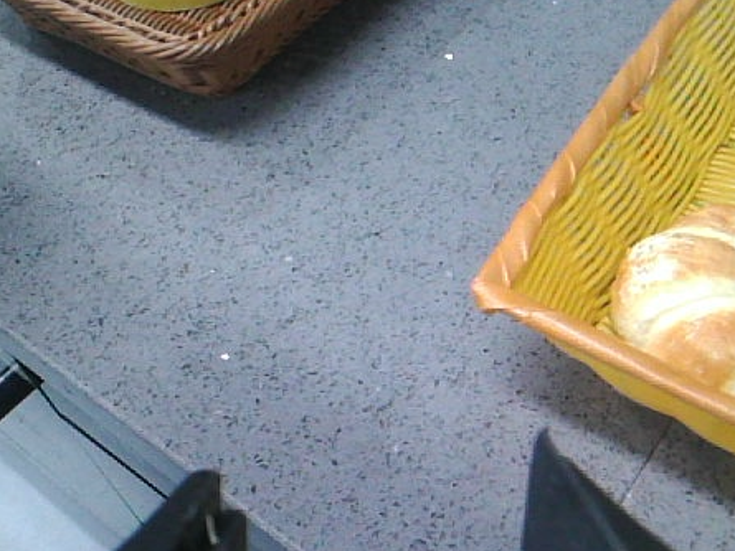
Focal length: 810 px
What is the depth separation between the spot at <679, 324> and the spot at <241, 279>, the farther of the two? Use cm. Digits only.
Answer: 10.6
Which is the closer of the two, the spot at <593, 299> or the spot at <540, 485>?
Answer: spot at <540, 485>
From the spot at <241, 279>, how far is the spot at <540, 485>? Use cm. Digits only.
Answer: 31.0
From the camera, how far is the spot at <203, 294>? Use cm. Digits only.
Answer: 39.6
